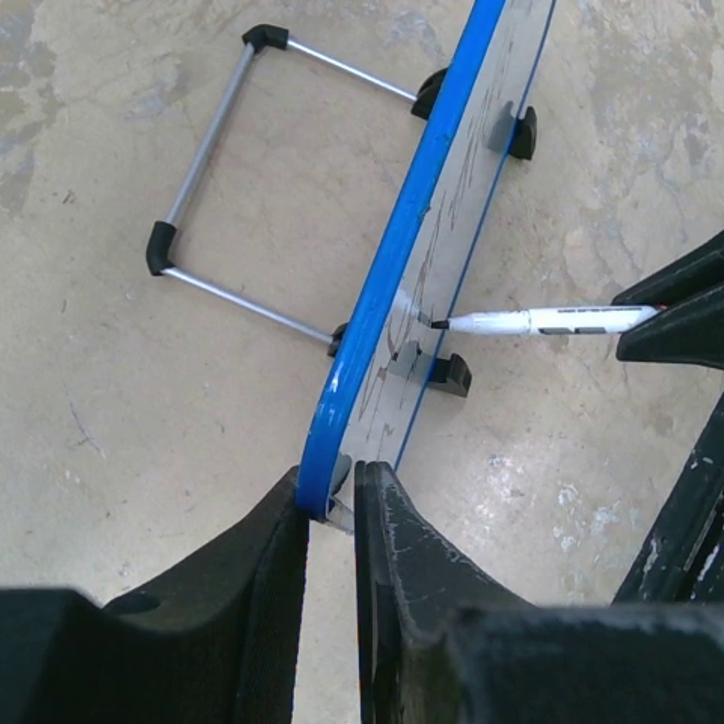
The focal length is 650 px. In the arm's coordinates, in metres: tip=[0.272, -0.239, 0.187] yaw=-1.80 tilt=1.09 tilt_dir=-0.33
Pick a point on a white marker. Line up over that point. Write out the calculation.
White marker: at (572, 320)
Going straight down, the gripper lands at: (341, 474)
Offset right in the image ~ 0.092 m
Offset up in the image ~ 0.060 m
Image right, in the arm's axes = (cos(yaw), sin(yaw)) = (cos(-1.80), sin(-1.80)) = (-0.227, -0.974)
Image up, in the arm's axes = (-sin(yaw), cos(yaw)) = (0.974, -0.227)
Move = offset right * image right + offset up * image up = 0.092 * (-0.227, -0.974) + 0.060 * (0.974, -0.227) = (0.038, -0.103) m
Goal = tip + move = (0.272, -0.239) + (0.038, -0.103) = (0.310, -0.342) m
Distance to move = sqrt(0.038**2 + (-0.103)**2) = 0.110 m
Lined up before moving (within 0.02 m)? 0.110 >= 0.02, so no
